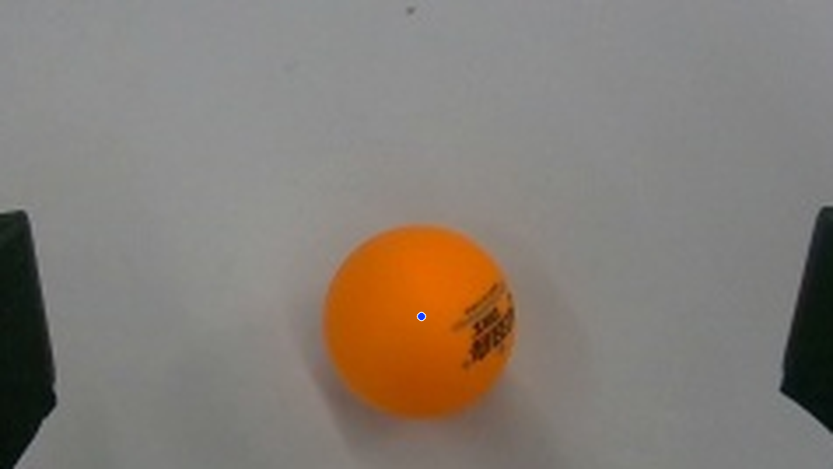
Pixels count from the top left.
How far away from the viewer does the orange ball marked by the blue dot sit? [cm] 14.3
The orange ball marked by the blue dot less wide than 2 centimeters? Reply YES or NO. NO
